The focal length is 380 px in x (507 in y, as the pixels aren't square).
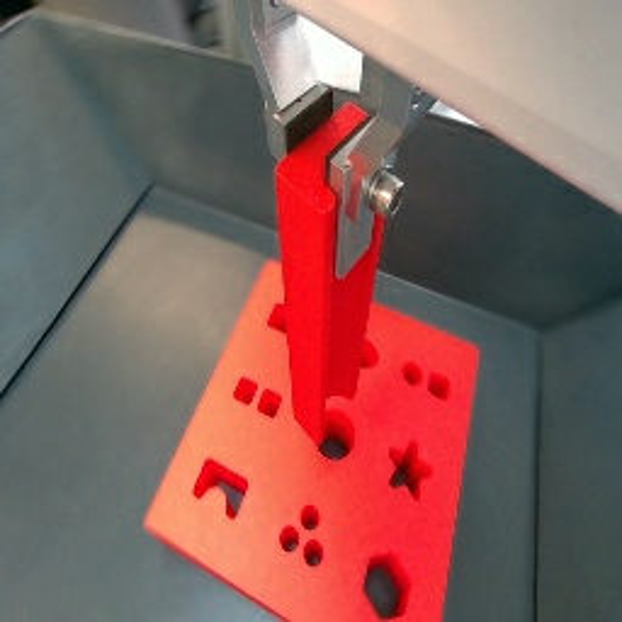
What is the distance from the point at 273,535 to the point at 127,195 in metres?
0.403

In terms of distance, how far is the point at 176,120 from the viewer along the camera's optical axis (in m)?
0.474

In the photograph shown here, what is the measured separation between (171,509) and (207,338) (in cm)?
16.2

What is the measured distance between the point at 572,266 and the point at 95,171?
1.865 ft

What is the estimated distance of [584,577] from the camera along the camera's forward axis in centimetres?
29.3

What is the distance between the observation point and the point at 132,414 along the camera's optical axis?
395mm

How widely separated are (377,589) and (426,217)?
0.937ft

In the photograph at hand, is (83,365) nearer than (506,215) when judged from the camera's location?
No

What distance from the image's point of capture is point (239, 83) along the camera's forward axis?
42.4 cm

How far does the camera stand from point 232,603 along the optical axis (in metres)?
0.318

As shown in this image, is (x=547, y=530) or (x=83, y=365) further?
(x=83, y=365)

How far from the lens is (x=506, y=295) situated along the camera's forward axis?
1.410ft

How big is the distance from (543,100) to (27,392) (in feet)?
1.616

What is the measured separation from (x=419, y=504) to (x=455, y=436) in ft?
0.191

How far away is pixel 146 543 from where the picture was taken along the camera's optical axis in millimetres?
340

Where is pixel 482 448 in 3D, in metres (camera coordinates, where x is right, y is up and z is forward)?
(0.177, -0.103, 0.375)

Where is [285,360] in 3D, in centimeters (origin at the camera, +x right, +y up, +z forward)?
(-1.8, -3.6, 36.5)

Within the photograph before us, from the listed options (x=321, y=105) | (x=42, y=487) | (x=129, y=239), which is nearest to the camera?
(x=321, y=105)

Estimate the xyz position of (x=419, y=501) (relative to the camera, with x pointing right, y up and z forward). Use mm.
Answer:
(93, -116, 305)

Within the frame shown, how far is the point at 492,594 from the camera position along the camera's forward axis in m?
0.318

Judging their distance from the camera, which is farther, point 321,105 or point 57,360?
point 57,360

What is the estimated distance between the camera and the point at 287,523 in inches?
11.77

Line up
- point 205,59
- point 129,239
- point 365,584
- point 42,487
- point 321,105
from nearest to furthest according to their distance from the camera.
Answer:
point 321,105 < point 365,584 < point 42,487 < point 205,59 < point 129,239
